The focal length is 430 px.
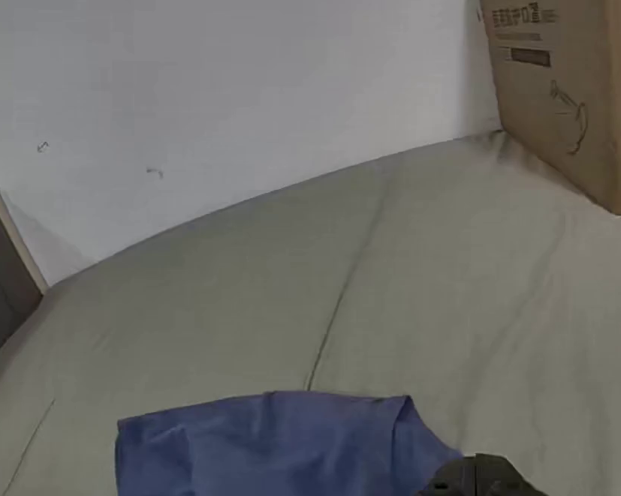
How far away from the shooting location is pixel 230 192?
3.828 ft

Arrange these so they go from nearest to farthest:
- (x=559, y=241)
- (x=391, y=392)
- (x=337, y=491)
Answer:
(x=337, y=491)
(x=391, y=392)
(x=559, y=241)

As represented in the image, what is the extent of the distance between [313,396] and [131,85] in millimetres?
1010

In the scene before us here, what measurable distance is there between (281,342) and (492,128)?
828 mm

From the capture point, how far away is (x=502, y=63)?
0.843 m

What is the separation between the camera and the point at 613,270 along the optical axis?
38.2cm

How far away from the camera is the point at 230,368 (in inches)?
19.78

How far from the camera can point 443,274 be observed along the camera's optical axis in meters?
0.505

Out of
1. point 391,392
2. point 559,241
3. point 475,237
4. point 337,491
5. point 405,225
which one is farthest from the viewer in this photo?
point 405,225

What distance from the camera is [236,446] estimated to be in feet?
1.170

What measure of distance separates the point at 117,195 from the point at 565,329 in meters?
1.201

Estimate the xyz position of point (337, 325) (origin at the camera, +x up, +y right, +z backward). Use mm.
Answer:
(-89, 30, -495)

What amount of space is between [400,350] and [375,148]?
0.759 meters

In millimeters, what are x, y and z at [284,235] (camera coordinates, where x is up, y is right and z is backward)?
(24, -50, -816)

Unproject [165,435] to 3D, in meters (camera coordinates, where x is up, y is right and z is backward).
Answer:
(-0.191, -0.170, -0.430)

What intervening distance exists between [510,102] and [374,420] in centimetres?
81.7

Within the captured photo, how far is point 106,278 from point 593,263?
3.528 ft

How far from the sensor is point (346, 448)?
0.319m

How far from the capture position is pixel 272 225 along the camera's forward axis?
887mm

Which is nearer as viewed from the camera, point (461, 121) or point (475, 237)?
point (475, 237)

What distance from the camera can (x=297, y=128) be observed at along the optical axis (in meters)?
1.079

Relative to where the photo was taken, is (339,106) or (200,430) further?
(339,106)

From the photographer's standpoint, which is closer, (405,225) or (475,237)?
(475,237)
